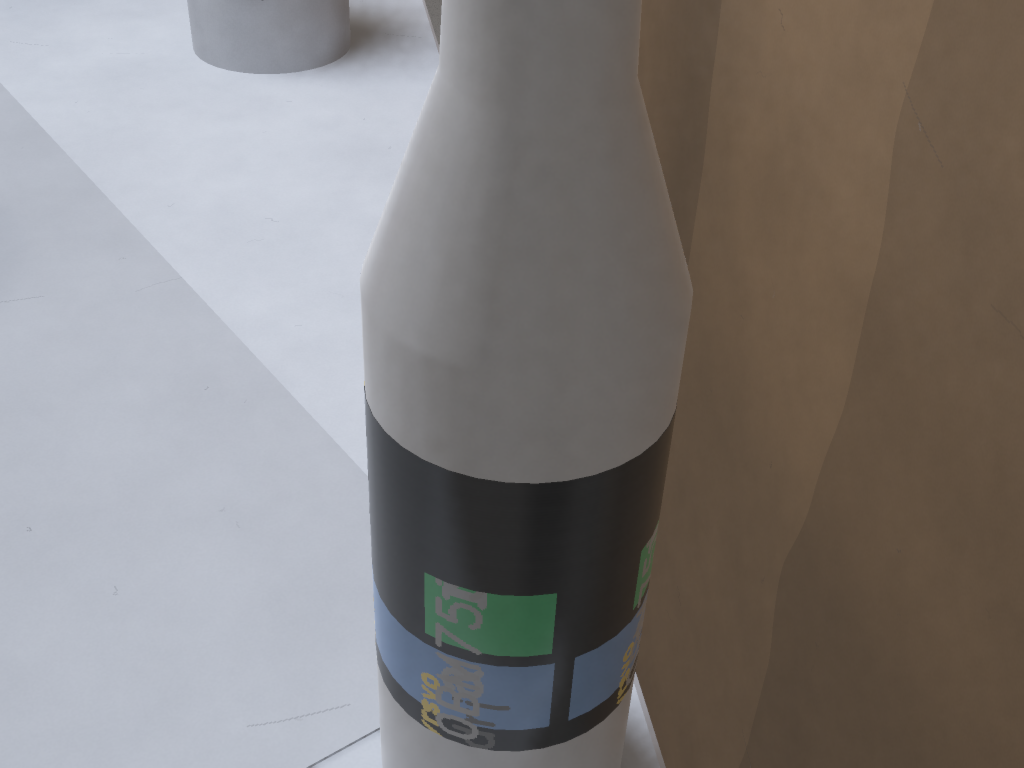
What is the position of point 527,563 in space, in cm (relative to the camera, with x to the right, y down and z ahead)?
(0.3, 3.3, 21.4)

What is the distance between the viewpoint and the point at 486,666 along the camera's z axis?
232 millimetres

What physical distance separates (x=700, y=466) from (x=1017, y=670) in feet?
1.028

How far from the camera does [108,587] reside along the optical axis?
33.3cm

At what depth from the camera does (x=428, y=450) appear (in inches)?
8.06

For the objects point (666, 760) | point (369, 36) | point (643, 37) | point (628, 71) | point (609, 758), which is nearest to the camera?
point (628, 71)

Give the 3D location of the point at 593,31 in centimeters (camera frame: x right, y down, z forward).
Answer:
(1.2, -5.1, 17.2)

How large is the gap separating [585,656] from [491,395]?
0.231ft

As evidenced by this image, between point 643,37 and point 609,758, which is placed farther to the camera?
point 643,37

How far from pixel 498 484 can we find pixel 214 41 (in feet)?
1.630

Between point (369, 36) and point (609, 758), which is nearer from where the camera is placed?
point (609, 758)

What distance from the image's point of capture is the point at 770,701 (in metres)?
0.592

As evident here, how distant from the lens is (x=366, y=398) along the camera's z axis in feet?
0.721

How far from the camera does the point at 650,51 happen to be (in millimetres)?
720

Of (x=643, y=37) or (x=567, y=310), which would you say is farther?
(x=643, y=37)

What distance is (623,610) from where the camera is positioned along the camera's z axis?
0.236 m

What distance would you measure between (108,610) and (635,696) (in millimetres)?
147

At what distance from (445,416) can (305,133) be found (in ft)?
1.345

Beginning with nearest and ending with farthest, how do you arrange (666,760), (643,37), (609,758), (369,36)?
(609,758) → (369,36) → (643,37) → (666,760)

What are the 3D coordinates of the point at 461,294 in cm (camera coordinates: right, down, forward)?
(-0.8, -1.4, 18.7)

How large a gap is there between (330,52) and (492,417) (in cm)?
49.8

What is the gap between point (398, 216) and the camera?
195 millimetres

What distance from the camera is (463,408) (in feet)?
0.641
